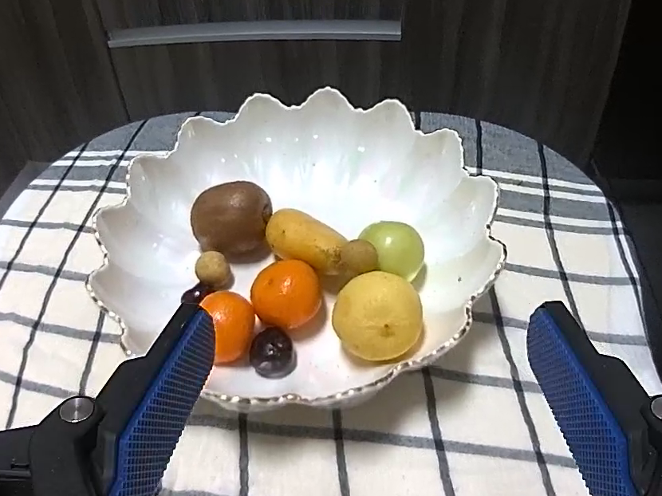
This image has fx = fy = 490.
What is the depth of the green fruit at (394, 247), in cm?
32.4
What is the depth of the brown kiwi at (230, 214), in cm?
35.8
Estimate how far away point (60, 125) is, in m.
1.000
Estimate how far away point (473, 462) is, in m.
0.251
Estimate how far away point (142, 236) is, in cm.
34.4
